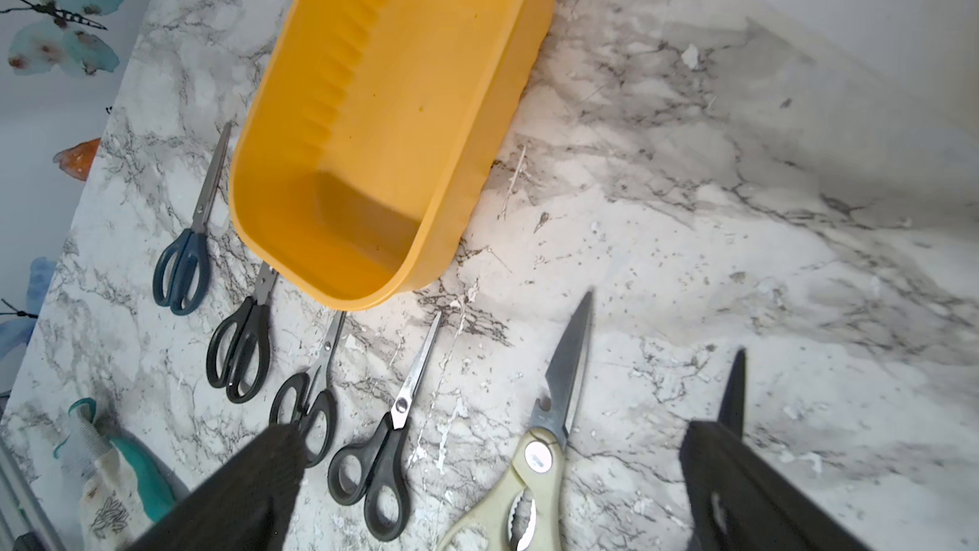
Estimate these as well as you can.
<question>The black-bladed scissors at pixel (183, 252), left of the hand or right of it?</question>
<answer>Left.</answer>
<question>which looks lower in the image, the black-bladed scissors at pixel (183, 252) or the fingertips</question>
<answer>The fingertips.</answer>
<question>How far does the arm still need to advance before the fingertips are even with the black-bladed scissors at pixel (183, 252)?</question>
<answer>25.8 centimeters.</answer>
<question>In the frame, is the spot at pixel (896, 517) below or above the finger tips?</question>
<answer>Below.</answer>
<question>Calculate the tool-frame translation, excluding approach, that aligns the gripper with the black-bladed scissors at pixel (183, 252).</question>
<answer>Left 27.5 centimeters, down 10.6 centimeters.</answer>
